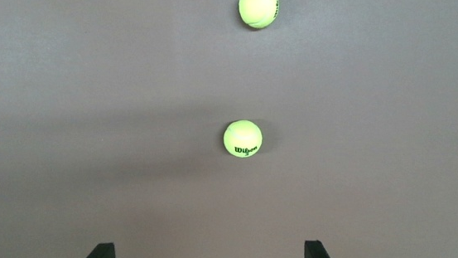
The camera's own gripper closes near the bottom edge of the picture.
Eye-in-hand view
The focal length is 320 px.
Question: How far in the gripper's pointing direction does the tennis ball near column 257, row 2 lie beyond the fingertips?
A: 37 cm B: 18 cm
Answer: A

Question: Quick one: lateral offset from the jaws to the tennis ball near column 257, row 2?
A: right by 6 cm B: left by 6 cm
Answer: A

